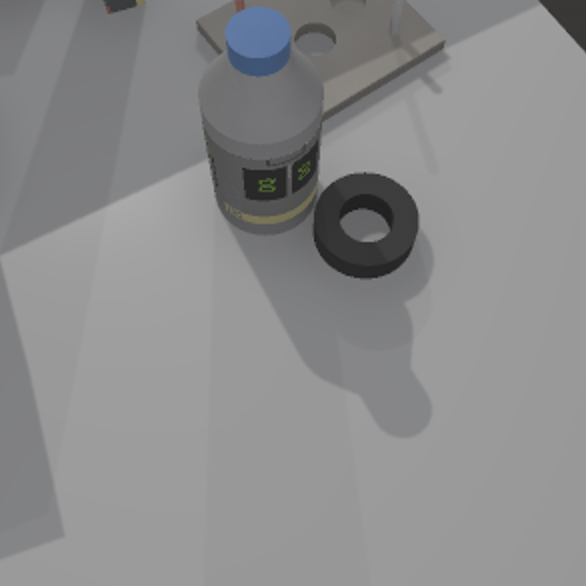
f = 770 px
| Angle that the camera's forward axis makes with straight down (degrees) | 22 |
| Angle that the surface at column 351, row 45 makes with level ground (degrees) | 0 |
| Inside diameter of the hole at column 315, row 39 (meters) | 0.028 |
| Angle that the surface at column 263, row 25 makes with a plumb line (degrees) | 90 |
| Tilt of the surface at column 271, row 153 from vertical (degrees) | 1 |
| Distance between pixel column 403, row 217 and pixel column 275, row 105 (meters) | 0.122 |
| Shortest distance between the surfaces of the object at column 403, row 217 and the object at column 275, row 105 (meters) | 0.004 |
